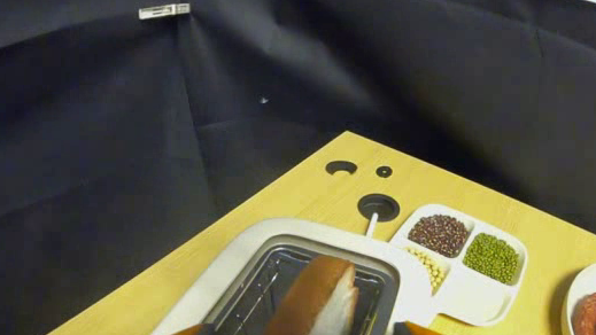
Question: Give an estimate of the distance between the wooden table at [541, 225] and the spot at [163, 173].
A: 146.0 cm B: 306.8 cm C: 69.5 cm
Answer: C: 69.5 cm

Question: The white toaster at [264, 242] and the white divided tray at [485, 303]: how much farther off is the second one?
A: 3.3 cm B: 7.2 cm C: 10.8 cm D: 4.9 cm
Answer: C: 10.8 cm

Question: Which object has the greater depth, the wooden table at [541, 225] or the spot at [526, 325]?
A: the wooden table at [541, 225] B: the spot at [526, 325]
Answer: A: the wooden table at [541, 225]

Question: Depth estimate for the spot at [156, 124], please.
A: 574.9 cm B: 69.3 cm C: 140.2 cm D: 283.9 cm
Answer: B: 69.3 cm

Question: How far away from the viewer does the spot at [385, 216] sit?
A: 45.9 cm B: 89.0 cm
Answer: A: 45.9 cm

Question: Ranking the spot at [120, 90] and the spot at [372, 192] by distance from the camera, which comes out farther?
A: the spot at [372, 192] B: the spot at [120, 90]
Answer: B: the spot at [120, 90]

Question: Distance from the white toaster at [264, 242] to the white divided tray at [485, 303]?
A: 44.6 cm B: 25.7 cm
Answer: B: 25.7 cm

